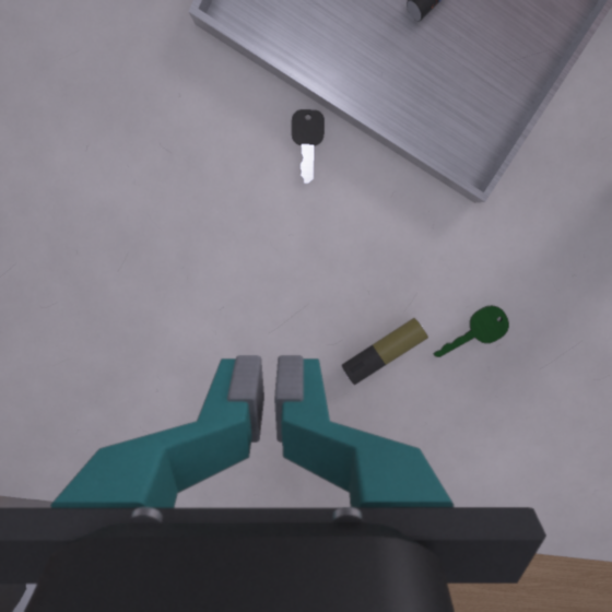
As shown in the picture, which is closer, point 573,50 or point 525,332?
point 573,50

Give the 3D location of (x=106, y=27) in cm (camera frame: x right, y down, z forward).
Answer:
(-12.9, -18.0, 26.6)

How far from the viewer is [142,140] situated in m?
0.28

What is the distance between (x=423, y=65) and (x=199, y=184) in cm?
17.0

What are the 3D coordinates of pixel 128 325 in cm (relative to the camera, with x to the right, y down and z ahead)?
(-13.3, 1.4, 30.7)

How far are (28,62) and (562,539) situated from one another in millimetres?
547

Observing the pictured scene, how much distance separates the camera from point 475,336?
0.31 m

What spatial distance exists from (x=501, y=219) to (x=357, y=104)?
0.13m

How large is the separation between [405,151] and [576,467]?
292mm

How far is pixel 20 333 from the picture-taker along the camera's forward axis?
30.6 cm

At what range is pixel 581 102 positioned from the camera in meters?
0.28

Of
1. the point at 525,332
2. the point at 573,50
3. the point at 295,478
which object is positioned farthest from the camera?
the point at 295,478

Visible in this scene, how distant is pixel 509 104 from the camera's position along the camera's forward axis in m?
0.28

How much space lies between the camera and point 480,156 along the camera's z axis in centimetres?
28.5

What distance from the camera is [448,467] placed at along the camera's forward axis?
337 mm

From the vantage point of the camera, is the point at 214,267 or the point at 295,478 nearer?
the point at 214,267

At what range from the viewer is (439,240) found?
0.30 m
